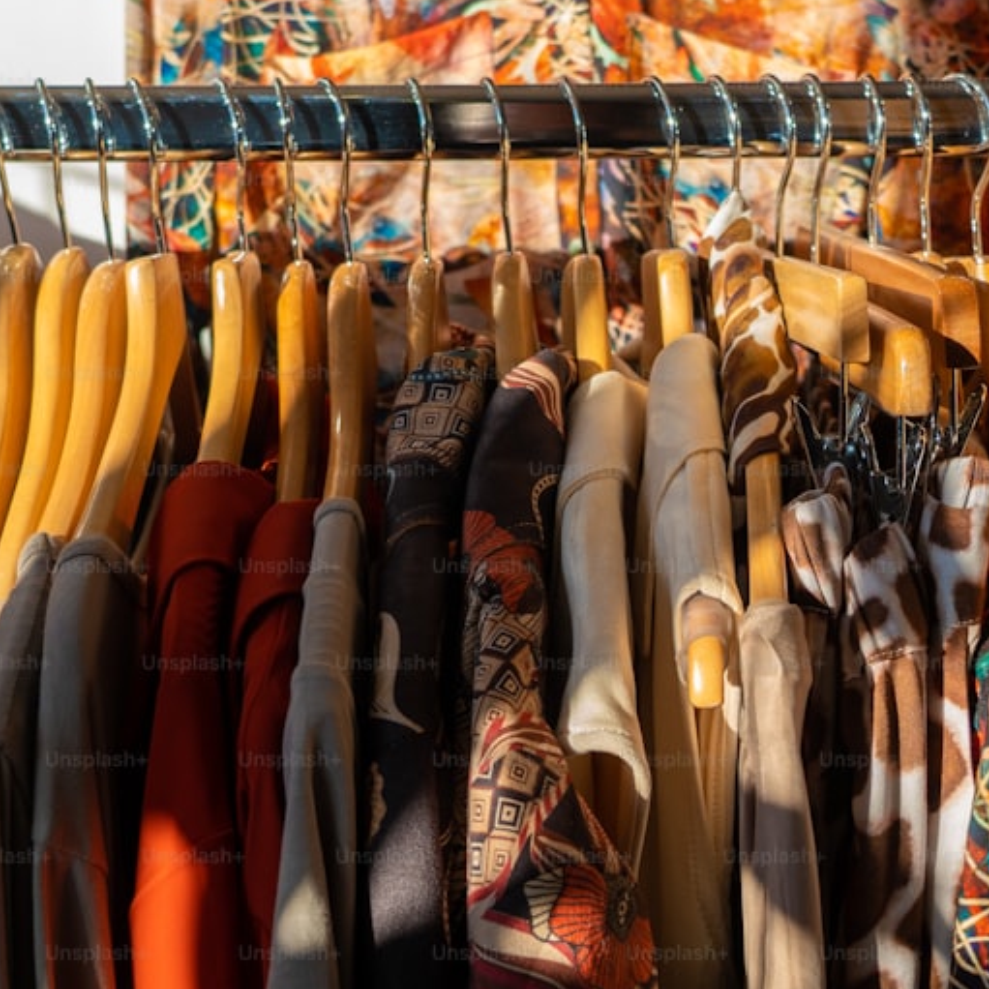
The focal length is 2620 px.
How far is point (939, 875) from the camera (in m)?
1.163
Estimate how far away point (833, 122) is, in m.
1.326
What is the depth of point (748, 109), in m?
1.323
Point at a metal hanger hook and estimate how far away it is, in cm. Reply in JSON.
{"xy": [988, 163], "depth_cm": 135.2}
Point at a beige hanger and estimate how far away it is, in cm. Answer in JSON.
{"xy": [140, 370], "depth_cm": 128.1}
